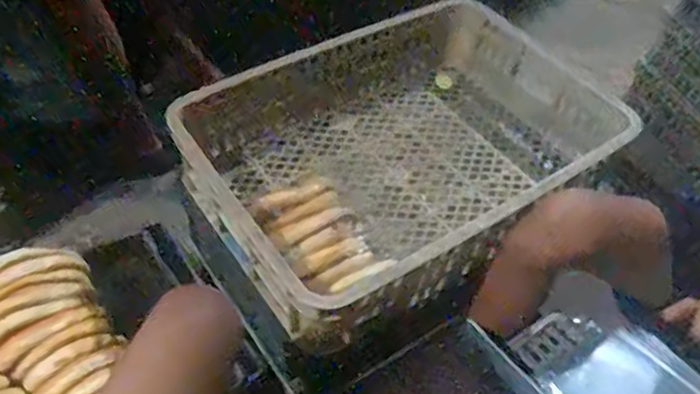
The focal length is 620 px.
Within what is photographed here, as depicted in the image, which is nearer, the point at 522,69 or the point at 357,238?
the point at 357,238

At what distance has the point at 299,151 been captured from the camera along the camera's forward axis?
105.7 cm

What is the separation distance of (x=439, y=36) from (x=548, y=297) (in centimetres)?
52.6

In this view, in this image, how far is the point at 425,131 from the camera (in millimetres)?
1118

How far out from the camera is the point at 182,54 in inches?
37.07

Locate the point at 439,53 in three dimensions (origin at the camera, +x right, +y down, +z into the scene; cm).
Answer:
(16.9, -27.3, 119.6)

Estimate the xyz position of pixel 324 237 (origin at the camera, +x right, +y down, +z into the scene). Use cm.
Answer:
(-3.6, 5.6, 85.2)

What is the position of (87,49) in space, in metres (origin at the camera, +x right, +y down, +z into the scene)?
(-0.357, -0.199, 0.840)

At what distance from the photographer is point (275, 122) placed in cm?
107.4

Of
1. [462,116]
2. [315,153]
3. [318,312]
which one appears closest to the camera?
[318,312]

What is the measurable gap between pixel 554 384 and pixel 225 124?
2.069ft

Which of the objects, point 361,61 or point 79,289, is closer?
point 79,289

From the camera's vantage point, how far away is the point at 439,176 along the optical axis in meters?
1.055

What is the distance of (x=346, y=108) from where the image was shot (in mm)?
1133

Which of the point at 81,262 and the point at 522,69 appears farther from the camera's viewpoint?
the point at 522,69

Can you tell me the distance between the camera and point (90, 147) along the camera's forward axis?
3.281ft

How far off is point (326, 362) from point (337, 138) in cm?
41.7

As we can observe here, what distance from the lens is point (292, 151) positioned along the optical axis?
3.473 feet

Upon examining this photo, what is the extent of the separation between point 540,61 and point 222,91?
55.5 cm

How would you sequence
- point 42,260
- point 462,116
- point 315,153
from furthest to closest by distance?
point 462,116 → point 315,153 → point 42,260

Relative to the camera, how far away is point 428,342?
33.37 inches

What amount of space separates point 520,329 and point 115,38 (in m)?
0.721

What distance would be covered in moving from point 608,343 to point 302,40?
2.119 feet
